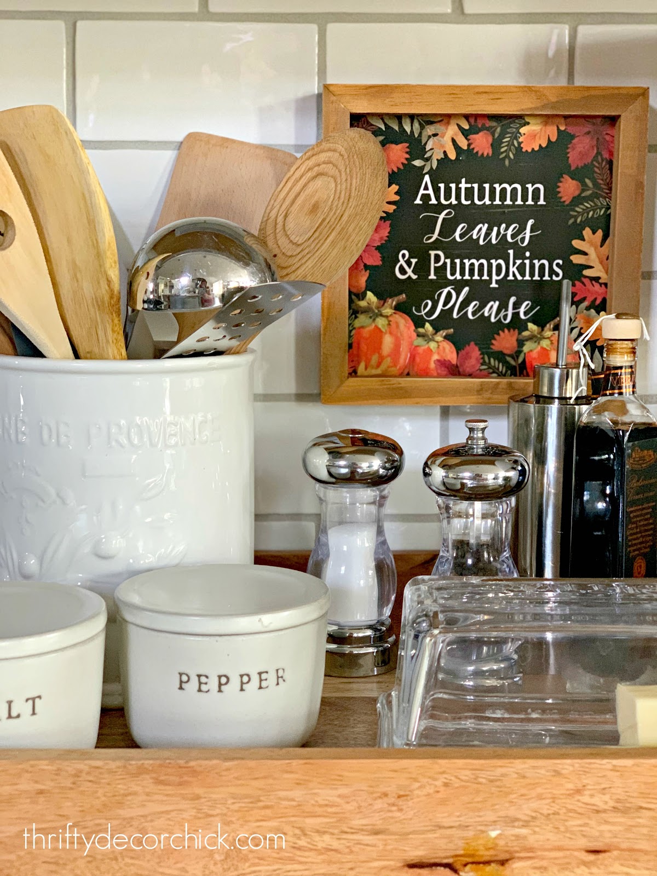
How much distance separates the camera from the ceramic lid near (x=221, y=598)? roughly 67.5 cm
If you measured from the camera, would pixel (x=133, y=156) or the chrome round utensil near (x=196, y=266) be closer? the chrome round utensil near (x=196, y=266)
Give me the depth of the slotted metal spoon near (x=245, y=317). roughly 71.3 cm
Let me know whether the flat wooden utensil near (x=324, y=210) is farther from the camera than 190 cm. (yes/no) no
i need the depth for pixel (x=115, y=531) roughly 71.4 cm
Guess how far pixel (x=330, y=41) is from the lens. roughly 86.9 cm
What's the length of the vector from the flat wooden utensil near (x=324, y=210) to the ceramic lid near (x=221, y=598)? roughly 25.4 cm
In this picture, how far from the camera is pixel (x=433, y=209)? roughly 88.0 cm
